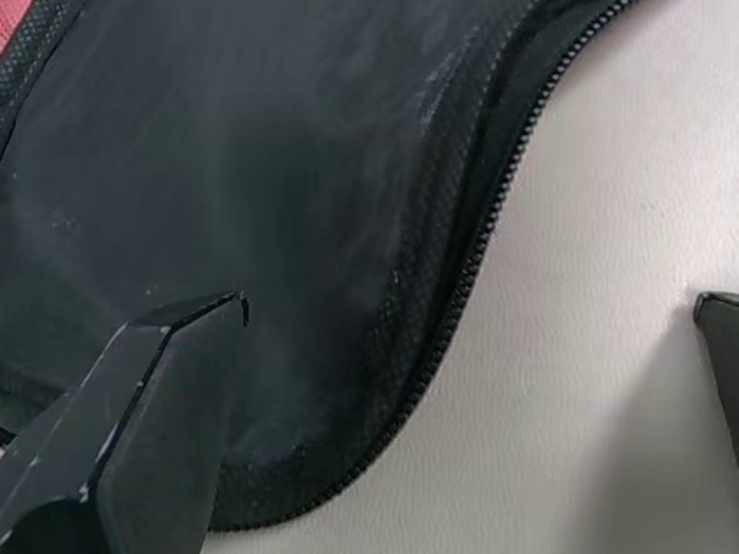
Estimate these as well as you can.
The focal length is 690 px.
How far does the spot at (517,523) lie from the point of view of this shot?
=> About 0.098 m.
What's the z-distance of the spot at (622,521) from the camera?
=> About 0.095 m.
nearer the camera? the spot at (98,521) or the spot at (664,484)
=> The spot at (98,521).
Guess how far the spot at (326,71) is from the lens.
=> About 0.132 m.
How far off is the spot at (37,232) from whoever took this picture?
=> About 0.162 m.
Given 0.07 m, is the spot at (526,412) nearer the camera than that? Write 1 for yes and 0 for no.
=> 0
